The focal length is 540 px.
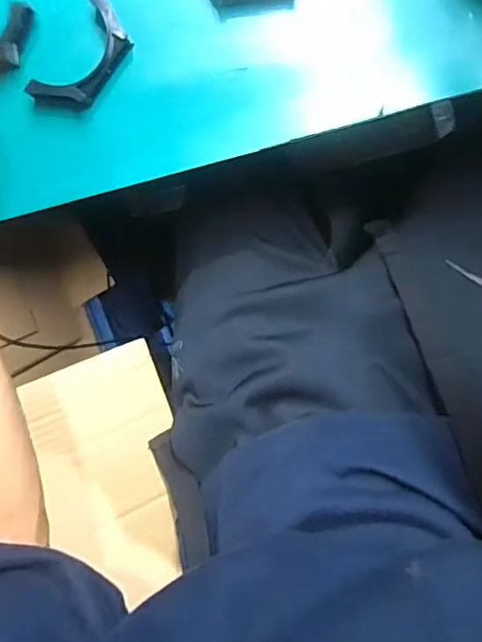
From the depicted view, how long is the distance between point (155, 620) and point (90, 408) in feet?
0.796

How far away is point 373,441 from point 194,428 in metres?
0.162

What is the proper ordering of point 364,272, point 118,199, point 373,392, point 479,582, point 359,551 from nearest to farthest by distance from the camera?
1. point 479,582
2. point 359,551
3. point 373,392
4. point 364,272
5. point 118,199

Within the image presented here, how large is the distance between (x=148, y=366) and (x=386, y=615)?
0.307 metres

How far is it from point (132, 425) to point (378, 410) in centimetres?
23.2

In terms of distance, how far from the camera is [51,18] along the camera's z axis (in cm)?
39.2

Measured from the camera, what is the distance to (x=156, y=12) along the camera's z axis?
1.267ft

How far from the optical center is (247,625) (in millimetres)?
331

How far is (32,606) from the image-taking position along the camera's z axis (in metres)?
0.316

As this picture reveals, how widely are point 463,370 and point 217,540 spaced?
0.797 feet

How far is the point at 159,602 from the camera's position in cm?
34.3

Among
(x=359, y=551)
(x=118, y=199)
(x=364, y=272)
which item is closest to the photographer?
(x=359, y=551)

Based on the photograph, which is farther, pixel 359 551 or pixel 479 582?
pixel 359 551

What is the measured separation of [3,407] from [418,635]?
27.4 cm

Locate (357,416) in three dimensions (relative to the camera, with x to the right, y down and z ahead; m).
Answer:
(0.098, 0.076, 0.467)

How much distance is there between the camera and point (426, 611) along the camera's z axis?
0.321 meters

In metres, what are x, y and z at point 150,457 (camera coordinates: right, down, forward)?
(-0.084, 0.124, 0.552)

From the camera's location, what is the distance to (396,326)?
0.498 m

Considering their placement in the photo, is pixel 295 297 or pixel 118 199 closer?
pixel 295 297

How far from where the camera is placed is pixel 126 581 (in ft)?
1.773

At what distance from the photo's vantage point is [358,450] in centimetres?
44.4

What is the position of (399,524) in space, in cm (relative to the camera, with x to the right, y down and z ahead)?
(11.2, 13.8, 40.5)

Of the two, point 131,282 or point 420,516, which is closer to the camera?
point 420,516
